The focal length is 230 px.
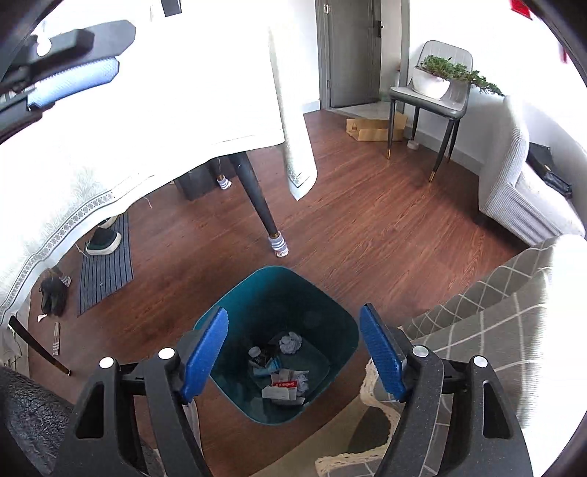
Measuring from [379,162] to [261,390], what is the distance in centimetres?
122.5

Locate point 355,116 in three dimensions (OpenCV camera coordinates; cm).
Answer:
(56.5, -118.3, 173.6)

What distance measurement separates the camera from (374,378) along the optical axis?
204 mm

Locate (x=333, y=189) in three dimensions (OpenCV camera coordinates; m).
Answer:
(0.188, -0.267, 1.002)

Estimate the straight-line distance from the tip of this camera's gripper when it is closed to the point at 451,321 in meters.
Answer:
0.30

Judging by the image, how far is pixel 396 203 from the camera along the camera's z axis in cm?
91.9

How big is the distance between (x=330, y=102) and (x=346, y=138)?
83.5 centimetres

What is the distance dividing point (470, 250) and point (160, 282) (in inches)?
48.63

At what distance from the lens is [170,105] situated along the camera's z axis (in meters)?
0.26

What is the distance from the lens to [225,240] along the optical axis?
2.759ft

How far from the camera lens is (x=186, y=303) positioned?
671 mm

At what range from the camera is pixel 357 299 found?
64.6cm

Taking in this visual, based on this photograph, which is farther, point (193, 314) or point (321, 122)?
point (321, 122)

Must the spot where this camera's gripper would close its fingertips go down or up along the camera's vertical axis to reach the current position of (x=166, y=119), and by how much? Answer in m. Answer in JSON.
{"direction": "up", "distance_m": 0.236}

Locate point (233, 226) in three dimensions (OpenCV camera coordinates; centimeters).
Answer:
(-23.8, -8.4, 88.8)

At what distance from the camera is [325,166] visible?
114.1 centimetres

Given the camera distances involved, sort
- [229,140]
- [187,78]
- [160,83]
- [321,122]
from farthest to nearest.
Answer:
1. [321,122]
2. [229,140]
3. [187,78]
4. [160,83]

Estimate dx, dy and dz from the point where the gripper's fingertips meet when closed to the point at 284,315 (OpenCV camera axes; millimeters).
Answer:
(-20, 126, 396)

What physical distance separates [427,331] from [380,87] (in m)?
2.79

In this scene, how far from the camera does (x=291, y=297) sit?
45.6 centimetres

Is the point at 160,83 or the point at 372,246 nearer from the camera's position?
the point at 160,83

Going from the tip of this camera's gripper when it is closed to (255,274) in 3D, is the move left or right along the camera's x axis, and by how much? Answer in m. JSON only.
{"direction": "left", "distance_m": 0.068}

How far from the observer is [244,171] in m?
0.53

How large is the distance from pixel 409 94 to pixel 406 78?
1.630 ft

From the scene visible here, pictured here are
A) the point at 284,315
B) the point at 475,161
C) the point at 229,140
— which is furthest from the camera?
the point at 475,161

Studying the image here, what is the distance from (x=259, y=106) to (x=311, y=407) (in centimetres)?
65.9

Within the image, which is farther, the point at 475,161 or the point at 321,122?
the point at 321,122
